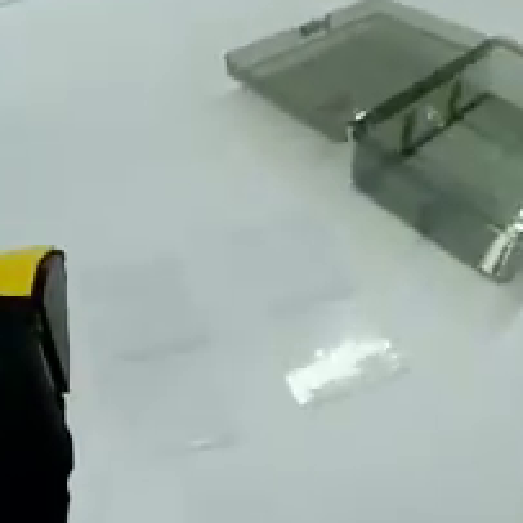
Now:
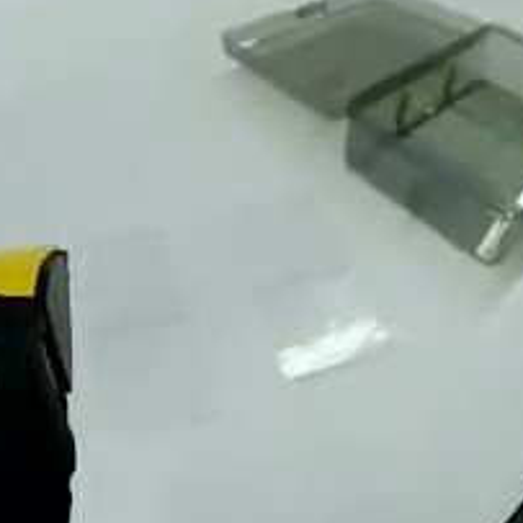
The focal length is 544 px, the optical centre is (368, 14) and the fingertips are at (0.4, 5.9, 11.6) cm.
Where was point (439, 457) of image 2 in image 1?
[451, 471]
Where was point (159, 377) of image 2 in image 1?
[169, 402]
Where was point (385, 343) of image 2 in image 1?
[397, 365]
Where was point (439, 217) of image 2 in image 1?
[447, 236]
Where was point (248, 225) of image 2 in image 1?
[256, 249]
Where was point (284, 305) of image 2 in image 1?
[292, 328]
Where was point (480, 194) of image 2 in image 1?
[487, 210]
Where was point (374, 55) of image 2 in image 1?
[378, 72]
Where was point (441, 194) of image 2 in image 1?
[449, 212]
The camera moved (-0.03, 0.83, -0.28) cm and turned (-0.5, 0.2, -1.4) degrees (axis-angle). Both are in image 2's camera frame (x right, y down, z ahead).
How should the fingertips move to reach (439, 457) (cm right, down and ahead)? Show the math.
Match in image 1: (451, 471)
Lens distortion: too large to triangulate
Depth by eye ~ 16.3 cm
Right of the camera ~ 2.8 cm
Down from the camera ~ 17.8 cm
From the fingertips = (right, down, depth) - fingertips = (2.8, 17.8, 16.3) - (0.4, 5.9, 11.6) = (2.4, 11.9, 4.7) cm
Between the fingers? no
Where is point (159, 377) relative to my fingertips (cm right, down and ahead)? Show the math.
Match in image 1: (169, 402)
Lens distortion: too large to triangulate
Depth by eye ~ 17.9 cm
Right of the camera ~ -8.8 cm
Down from the camera ~ 15.3 cm
From the fingertips = (right, down, depth) - fingertips = (-8.8, 15.3, 17.9) - (0.4, 5.9, 11.6) = (-9.2, 9.4, 6.3) cm
Between the fingers? no
